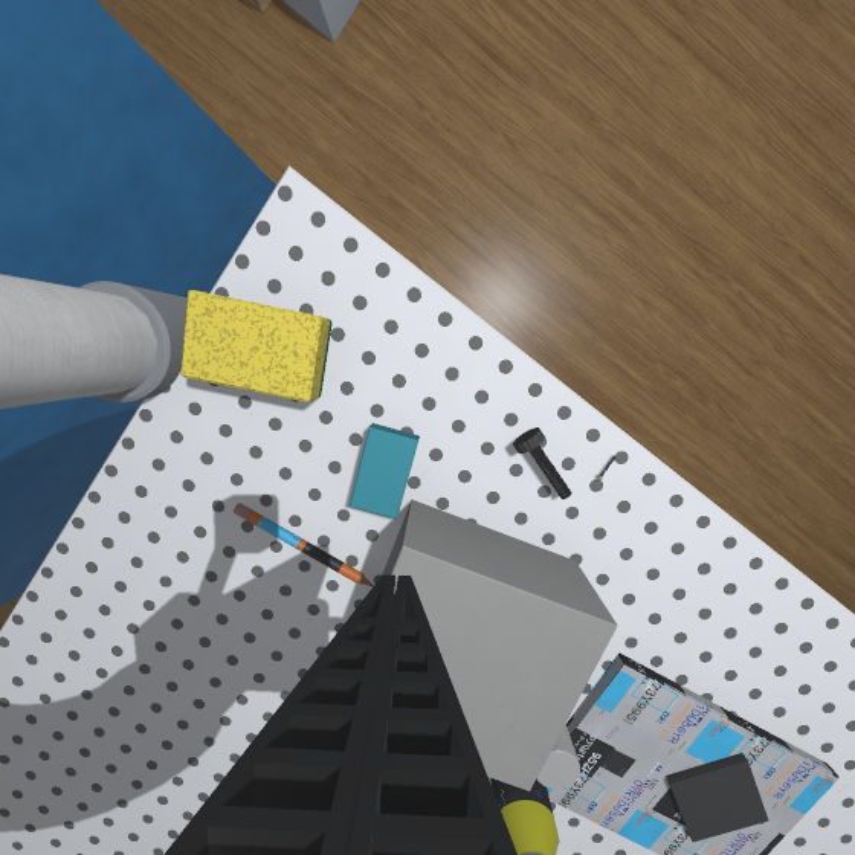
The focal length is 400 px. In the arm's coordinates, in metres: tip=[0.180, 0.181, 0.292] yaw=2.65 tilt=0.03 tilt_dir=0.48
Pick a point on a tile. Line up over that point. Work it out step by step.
Tile: pixel (718, 797)
Where the gripper would land: (422, 455)
Offset right in the picture ≈ 0.272 m
Offset up in the picture ≈ -0.297 m
Picture right, in the arm's axes = (cos(yaw), sin(yaw)) = (cos(2.65), sin(2.65)) = (-0.882, 0.472)
Picture up, in the arm's axes = (-sin(yaw), cos(yaw)) = (-0.472, -0.882)
Move = offset right × picture right + offset up × picture up = 0.272 × (-0.882, 0.472) + (-0.297) × (-0.472, -0.882) = (-0.100, 0.390) m
Goal = tip + move = (0.180, 0.181) + (-0.100, 0.390) = (0.080, 0.571) m
Distance to move = √((-0.100)² + 0.390²) = 0.403 m
Lined up before moving (within 0.02 m)? 0.403 ≥ 0.02, so no
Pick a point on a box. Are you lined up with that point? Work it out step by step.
Box: pixel (504, 632)
Where the gripper would land: (422, 455)
Offset right in the picture ≈ 0.060 m
Offset up in the picture ≈ -0.095 m
Picture right, in the arm's axes = (cos(yaw), sin(yaw)) = (cos(2.65), sin(2.65)) = (-0.882, 0.472)
Picture up, in the arm's axes = (-sin(yaw), cos(yaw)) = (-0.472, -0.882)
Move = offset right × picture right + offset up × picture up = 0.060 × (-0.882, 0.472) + (-0.095) × (-0.472, -0.882) = (-0.008, 0.112) m
Goal = tip + move = (0.180, 0.181) + (-0.008, 0.112) = (0.172, 0.293) m
Distance to move = √((-0.008)² + 0.112²) = 0.112 m
Lined up (within 0.02 m)? 0.112 ≥ 0.02, so no
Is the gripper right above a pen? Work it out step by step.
Pen: pixel (301, 544)
Where the gripper would land: (422, 455)
Offset right in the picture ≈ -0.098 m
Offset up in the picture ≈ -0.079 m
Picture right, in the arm's axes = (cos(yaw), sin(yaw)) = (cos(2.65), sin(2.65)) = (-0.882, 0.472)
Picture up, in the arm's axes = (-sin(yaw), cos(yaw)) = (-0.472, -0.882)
Move = offset right × picture right + offset up × picture up = -0.098 × (-0.882, 0.472) + (-0.079) × (-0.472, -0.882) = (0.124, 0.023) m
Goal = tip + move = (0.180, 0.181) + (0.124, 0.023) = (0.304, 0.204) m
Distance to move = √(0.124² + 0.023²) = 0.126 m
Lined up (within 0.02 m)? 0.126 ≥ 0.02, so no
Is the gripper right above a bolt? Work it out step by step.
Bolt: pixel (530, 443)
Where the gripper would land: (422, 455)
Offset right in the picture ≈ 0.082 m
Offset up in the picture ≈ 0.019 m
Picture right, in the arm's axes = (cos(yaw), sin(yaw)) = (cos(2.65), sin(2.65)) = (-0.882, 0.472)
Picture up, in the arm's axes = (-sin(yaw), cos(yaw)) = (-0.472, -0.882)
Move = offset right × picture right + offset up × picture up = 0.082 × (-0.882, 0.472) + 0.019 × (-0.472, -0.882) = (-0.081, 0.022) m
Goal = tip + move = (0.180, 0.181) + (-0.081, 0.022) = (0.099, 0.203) m
Distance to move = √((-0.081)² + 0.022²) = 0.084 m
Lined up (within 0.02 m)? 0.084 ≥ 0.02, so no
